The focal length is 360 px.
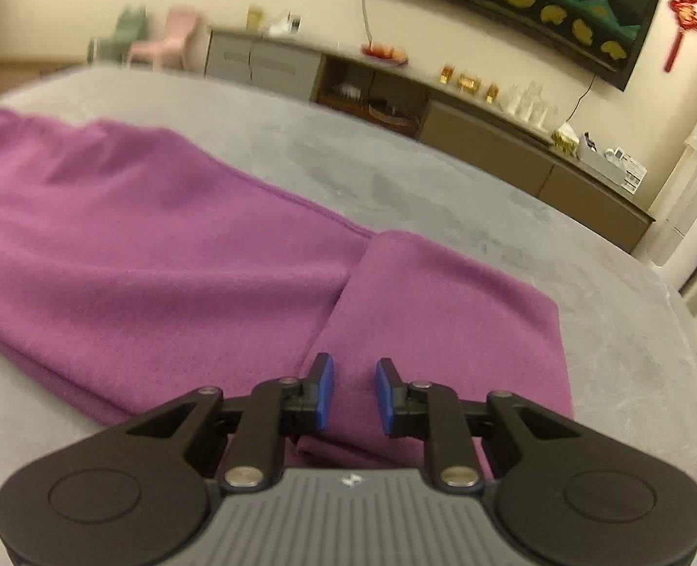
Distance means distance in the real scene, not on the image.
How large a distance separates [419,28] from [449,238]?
66.42 inches

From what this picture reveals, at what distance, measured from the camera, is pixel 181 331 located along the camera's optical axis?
14.1 cm

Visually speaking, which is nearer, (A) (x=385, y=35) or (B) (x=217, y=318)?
(B) (x=217, y=318)

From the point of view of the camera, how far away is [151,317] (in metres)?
0.138

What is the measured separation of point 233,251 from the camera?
0.180 metres

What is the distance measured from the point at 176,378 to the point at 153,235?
0.086 m

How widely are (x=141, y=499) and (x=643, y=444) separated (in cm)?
33.7

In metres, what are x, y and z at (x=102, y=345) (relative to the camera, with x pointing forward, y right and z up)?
(0.125, -0.101, -0.026)

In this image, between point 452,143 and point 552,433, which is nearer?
point 552,433

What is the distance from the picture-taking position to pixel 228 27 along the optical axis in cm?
160.0

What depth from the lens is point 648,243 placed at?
136.2cm

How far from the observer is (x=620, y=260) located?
508 mm

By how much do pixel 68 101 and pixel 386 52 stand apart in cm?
152.0

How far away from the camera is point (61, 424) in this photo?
11.6 centimetres

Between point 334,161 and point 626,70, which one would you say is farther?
point 626,70

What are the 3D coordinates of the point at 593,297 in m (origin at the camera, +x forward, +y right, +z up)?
(0.360, 0.288, -0.016)

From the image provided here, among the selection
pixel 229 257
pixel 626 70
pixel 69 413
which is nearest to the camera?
pixel 69 413

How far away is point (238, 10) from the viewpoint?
1.616 meters

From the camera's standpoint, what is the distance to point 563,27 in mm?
1165

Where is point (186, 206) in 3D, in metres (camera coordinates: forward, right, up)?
(0.196, -0.095, 0.045)

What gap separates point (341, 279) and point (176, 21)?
2474 millimetres

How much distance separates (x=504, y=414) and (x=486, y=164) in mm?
1556

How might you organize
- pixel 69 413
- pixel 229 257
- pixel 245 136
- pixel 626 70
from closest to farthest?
pixel 69 413
pixel 229 257
pixel 245 136
pixel 626 70
